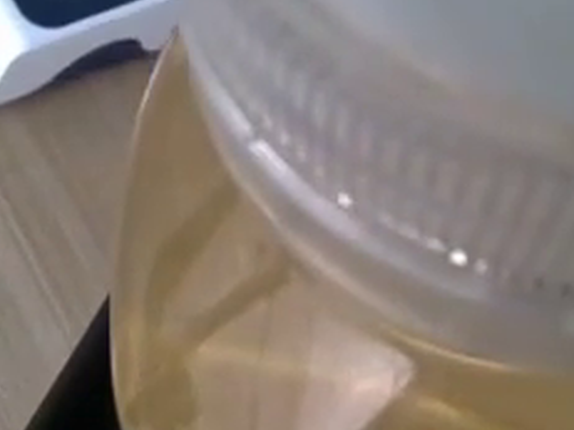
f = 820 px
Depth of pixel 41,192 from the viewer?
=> 372 millimeters
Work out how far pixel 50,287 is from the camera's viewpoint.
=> 362 millimeters
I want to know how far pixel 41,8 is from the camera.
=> 328 millimeters
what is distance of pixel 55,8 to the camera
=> 332 millimeters
